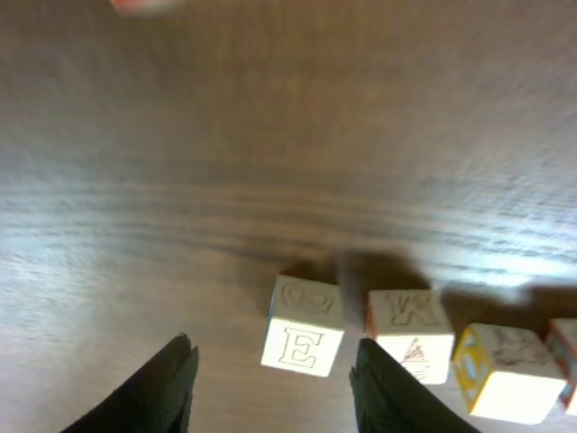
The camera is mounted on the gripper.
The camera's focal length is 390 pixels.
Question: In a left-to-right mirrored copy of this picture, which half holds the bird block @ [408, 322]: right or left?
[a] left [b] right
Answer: a

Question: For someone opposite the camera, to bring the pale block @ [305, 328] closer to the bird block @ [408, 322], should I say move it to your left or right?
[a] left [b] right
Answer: a

